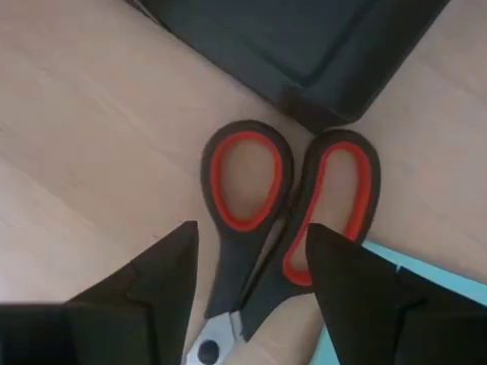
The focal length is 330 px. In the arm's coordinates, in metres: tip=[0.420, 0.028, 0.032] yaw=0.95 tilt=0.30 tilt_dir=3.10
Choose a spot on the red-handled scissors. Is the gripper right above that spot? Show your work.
Red-handled scissors: pixel (284, 203)
Spot straight below the gripper: (259, 218)
Error right in the image ≈ 0.010 m
Error up in the image ≈ 0.006 m
Image right, in the arm's axes = (cos(yaw), sin(yaw)) = (cos(0.95), sin(0.95)) = (0.582, 0.813)
Image up, in the arm's axes = (-sin(yaw), cos(yaw)) = (-0.813, 0.582)
Move = error right * image right + error up * image up = 0.010 * (0.582, 0.813) + 0.006 * (-0.813, 0.582) = (0.001, 0.012) m
Goal = tip + move = (0.420, 0.028) + (0.001, 0.012) = (0.421, 0.040) m
Distance to move = sqrt(0.001^2 + 0.012^2) = 0.012 m
Lined up (within 0.02 m)? 0.012 < 0.02, so yes
